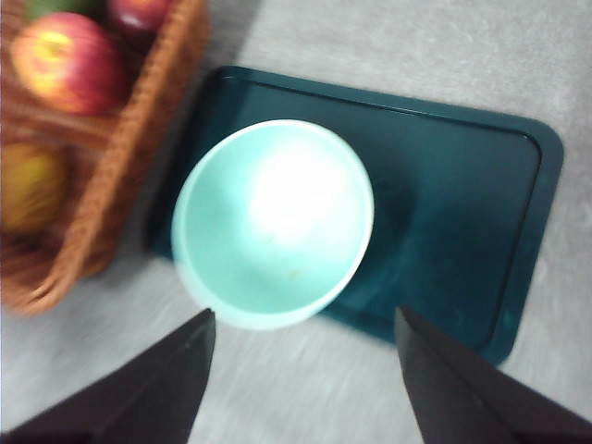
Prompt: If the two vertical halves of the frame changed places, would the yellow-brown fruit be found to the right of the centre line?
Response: Yes

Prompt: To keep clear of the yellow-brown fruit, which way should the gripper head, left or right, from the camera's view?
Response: Right

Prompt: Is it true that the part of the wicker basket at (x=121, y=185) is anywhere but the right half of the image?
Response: Yes

